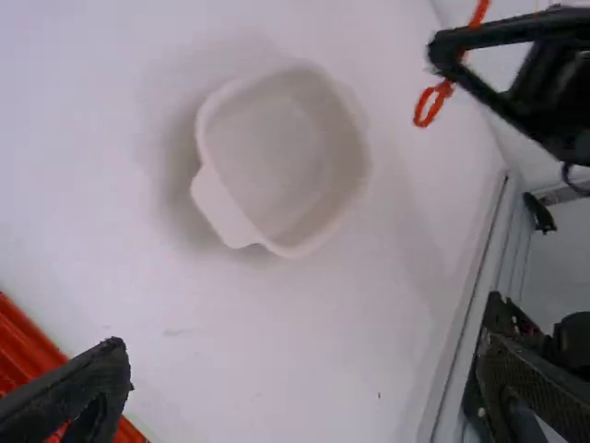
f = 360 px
In this image, how far are the gripper's fingertips from the bowl at (x=277, y=165)? Round it.
Answer: About 26 centimeters
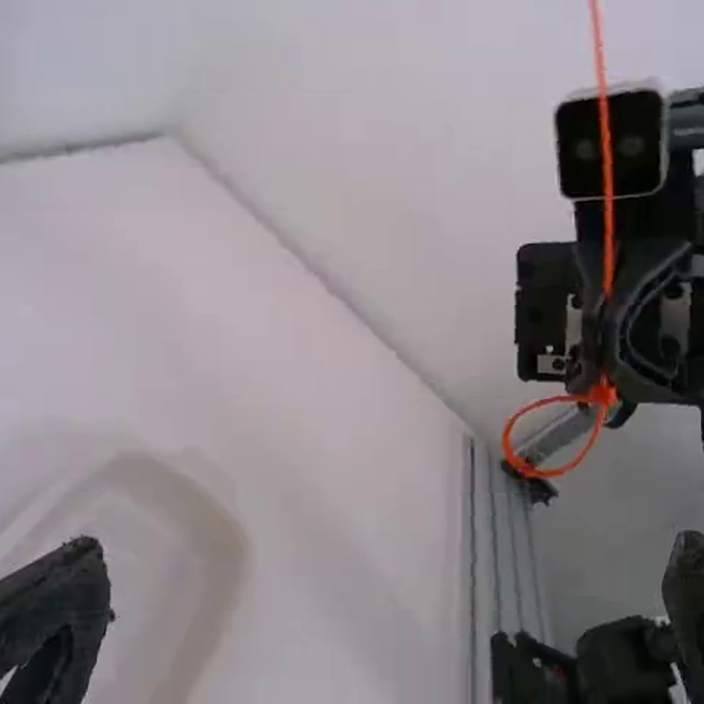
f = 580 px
In this image, how far are the gripper's fingertips from the dish at (x=125, y=530)? Round it.
Answer: About 37 centimeters
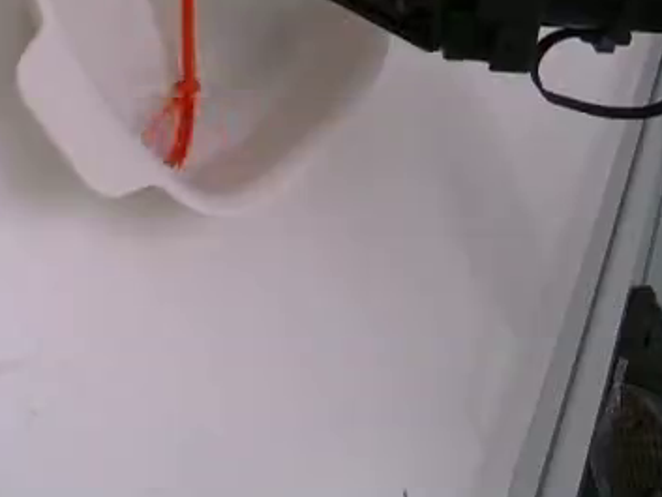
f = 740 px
In this image, how far are the gripper's fingertips from the white bowl at (x=45, y=62)? Round it.
Answer: About 17 centimeters
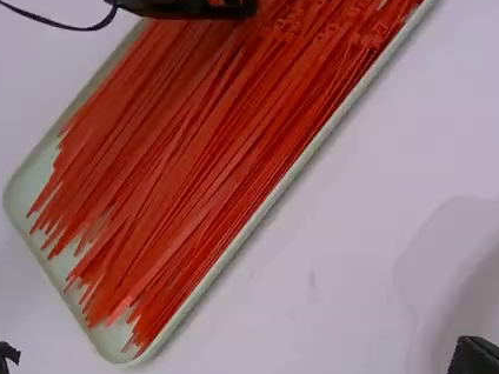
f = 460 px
In this image, how far are the gripper's fingertips from the pale tray at (x=30, y=184)? Round it.
Answer: About 41 centimeters
